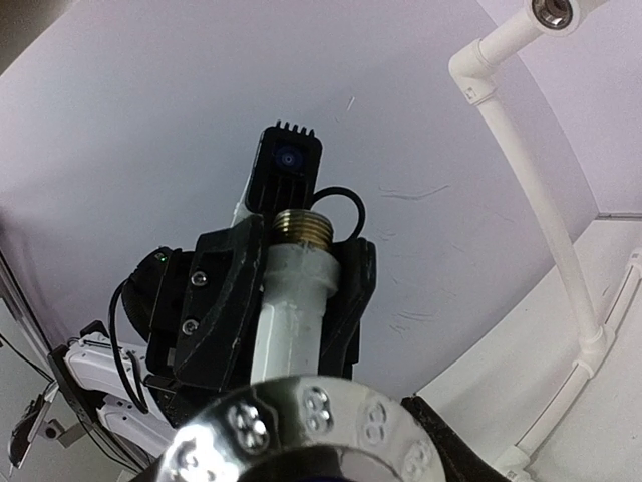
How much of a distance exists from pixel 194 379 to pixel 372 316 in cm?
44.6

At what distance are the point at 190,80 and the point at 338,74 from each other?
0.784 feet

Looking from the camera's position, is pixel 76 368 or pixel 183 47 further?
pixel 183 47

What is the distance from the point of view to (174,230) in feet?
1.651

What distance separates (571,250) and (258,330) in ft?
1.094

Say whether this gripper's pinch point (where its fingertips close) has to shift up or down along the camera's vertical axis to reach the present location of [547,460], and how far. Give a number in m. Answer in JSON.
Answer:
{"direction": "down", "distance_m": 0.184}

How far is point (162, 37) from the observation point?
1.561 feet

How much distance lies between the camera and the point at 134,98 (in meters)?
0.481

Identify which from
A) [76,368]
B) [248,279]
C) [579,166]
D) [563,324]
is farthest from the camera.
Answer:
[579,166]

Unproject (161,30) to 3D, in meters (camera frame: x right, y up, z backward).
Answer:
(-0.260, 0.359, -0.474)

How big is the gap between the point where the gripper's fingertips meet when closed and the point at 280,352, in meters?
0.024

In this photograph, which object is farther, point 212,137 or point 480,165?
point 480,165

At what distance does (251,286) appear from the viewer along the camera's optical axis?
4.61 inches

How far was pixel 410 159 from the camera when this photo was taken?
1.745 feet

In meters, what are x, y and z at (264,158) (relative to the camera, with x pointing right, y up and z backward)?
(-0.027, 0.045, -0.183)

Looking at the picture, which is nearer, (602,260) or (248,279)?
(248,279)

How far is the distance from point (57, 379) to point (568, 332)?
69.9 centimetres

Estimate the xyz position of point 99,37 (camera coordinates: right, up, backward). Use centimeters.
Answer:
(-38.0, 36.3, -46.0)

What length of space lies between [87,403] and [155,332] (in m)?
0.326

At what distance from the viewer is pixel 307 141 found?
0.190 m

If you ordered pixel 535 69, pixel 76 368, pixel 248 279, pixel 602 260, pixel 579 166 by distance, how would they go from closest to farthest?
pixel 248 279, pixel 76 368, pixel 602 260, pixel 535 69, pixel 579 166

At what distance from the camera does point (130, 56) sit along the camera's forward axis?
0.472 m

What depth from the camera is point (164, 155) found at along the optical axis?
0.494m

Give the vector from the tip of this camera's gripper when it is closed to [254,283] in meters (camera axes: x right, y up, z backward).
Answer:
(-0.023, 0.037, -0.023)

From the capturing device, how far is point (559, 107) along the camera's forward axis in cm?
53.2

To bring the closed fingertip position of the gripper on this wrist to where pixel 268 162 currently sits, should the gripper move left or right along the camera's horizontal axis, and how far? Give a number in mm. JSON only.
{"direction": "left", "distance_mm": 27}

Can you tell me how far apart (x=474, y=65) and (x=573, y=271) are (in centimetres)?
23.2
